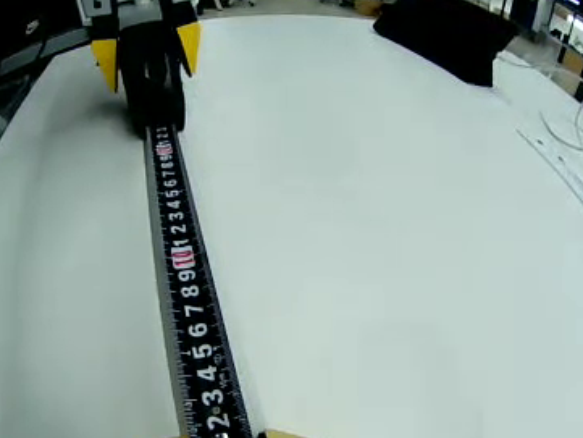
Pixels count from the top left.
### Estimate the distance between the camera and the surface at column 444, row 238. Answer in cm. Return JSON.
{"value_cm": 20.5}

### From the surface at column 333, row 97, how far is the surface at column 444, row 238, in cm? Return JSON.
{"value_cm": 18.1}

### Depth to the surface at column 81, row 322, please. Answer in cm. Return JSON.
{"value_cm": 13.8}

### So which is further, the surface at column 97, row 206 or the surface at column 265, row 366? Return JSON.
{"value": "surface at column 97, row 206"}

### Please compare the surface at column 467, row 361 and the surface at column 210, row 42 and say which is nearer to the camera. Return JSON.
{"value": "surface at column 467, row 361"}

